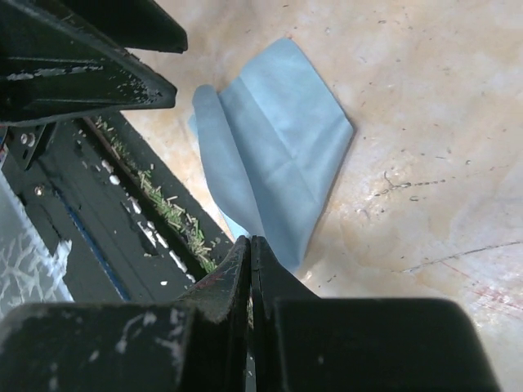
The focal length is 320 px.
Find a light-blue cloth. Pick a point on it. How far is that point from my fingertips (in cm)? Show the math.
Where the fingertips would meet: pixel (253, 242), depth: about 14.9 cm
Light-blue cloth: pixel (274, 132), depth: about 19.1 cm
Forward = object depth - fingertip depth = 19.1 - 14.9 = 4.2 cm
Right of the fingertips: about 1.2 cm
Down from the fingertips: about -6.0 cm
Distance = sqrt(forward^2 + right^2 + down^2) = sqrt(4.2^2 + 1.2^2 + (-6.0)^2) = 7.4 cm
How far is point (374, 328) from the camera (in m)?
0.032
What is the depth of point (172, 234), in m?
0.247
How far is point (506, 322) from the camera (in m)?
0.139
